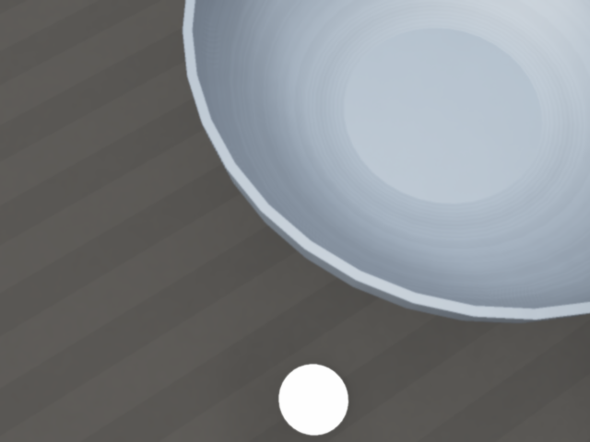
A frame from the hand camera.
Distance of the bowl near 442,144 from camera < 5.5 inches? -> no
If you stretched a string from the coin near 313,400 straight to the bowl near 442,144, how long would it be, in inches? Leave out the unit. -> 4.4
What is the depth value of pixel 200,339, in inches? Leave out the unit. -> 10.4
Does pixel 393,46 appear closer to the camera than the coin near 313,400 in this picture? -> no
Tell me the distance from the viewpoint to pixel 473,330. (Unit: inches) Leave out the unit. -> 10.7
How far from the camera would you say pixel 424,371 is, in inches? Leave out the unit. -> 10.4
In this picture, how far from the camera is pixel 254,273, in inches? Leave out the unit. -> 10.8
